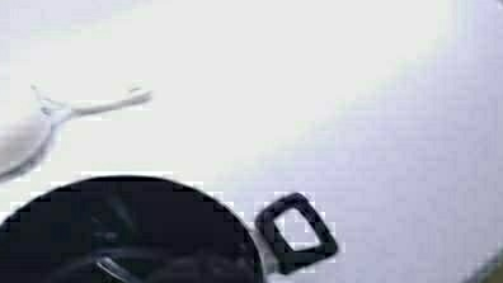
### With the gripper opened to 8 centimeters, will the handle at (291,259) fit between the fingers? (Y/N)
Y

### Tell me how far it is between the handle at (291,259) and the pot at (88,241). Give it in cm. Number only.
19.0

